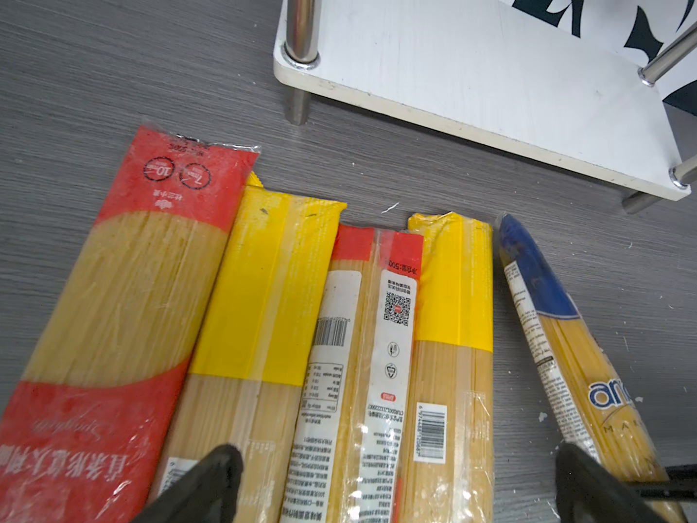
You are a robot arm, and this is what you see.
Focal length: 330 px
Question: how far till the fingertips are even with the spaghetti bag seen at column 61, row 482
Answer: Roughly 1.9in

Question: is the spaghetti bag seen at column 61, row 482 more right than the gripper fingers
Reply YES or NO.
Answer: NO

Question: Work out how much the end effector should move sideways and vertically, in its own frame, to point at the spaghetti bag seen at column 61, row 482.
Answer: Left: 6.7in / down: 3.0in

